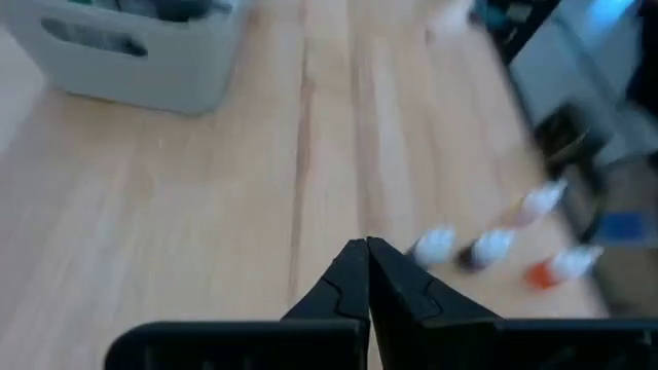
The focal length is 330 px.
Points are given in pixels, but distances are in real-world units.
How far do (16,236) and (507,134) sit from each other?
0.399m

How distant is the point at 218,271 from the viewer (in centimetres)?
20.4

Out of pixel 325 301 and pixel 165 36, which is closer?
pixel 325 301

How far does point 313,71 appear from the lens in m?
0.318

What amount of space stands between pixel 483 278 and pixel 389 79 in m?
0.208

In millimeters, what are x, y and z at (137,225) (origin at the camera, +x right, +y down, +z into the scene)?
(-122, 23, 207)

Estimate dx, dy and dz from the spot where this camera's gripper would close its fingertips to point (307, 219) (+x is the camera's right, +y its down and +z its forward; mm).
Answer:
(-27, 3, 128)

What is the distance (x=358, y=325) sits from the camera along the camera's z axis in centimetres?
3.6

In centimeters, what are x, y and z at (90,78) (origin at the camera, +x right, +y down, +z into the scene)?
(-16.3, -7.5, 22.3)

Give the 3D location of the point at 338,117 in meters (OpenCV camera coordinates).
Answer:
(0.006, -0.063, 0.295)

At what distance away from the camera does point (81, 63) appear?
0.692 feet

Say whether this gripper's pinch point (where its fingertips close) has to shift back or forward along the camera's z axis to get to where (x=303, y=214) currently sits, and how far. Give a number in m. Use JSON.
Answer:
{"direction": "forward", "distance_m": 0.129}

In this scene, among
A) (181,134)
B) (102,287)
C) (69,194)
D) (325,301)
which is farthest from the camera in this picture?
(181,134)

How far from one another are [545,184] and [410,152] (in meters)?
0.135

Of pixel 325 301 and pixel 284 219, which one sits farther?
pixel 284 219

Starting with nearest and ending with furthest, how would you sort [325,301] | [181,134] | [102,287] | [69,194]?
[325,301], [102,287], [69,194], [181,134]

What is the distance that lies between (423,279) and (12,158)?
0.862 feet

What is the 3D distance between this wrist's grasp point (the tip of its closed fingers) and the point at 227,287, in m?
0.124

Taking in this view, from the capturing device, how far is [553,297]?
0.827 ft

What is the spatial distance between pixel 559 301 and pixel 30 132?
39.7 centimetres

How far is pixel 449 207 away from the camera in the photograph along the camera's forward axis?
273 mm

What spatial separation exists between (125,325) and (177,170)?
4.03 inches

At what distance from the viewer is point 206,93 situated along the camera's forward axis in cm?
23.6

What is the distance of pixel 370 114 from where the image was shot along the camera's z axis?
0.307 meters

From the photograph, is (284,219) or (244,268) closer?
(244,268)

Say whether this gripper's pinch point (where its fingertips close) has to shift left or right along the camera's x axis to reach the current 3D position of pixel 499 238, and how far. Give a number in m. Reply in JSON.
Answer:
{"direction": "right", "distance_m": 0.097}

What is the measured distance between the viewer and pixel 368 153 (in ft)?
0.925
